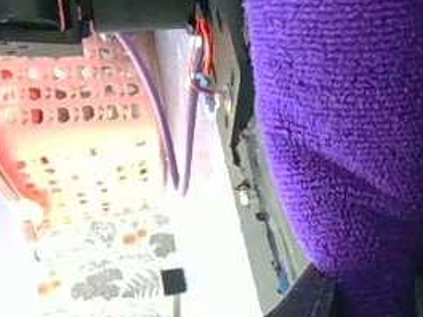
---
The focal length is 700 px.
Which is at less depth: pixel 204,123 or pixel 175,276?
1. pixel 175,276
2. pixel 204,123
2
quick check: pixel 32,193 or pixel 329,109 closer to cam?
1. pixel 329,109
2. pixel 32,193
1
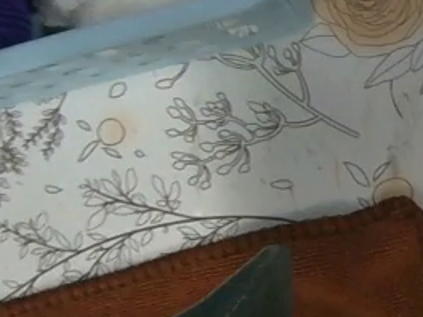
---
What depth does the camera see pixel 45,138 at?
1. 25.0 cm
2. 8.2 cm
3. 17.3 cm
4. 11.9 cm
1
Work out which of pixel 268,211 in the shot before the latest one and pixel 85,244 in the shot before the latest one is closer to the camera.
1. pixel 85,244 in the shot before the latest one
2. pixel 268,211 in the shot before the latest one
2
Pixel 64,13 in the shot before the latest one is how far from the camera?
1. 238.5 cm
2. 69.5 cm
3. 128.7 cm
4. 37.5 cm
4
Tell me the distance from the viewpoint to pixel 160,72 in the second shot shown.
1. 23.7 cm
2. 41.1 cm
1
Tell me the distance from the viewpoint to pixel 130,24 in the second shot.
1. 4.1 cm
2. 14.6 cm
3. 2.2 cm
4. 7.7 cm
2
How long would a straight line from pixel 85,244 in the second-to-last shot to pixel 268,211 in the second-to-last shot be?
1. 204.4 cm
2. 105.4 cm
1
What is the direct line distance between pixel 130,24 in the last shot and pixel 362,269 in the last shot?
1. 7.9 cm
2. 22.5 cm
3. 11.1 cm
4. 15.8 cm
3
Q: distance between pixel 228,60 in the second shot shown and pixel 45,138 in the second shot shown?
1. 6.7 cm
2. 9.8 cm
1
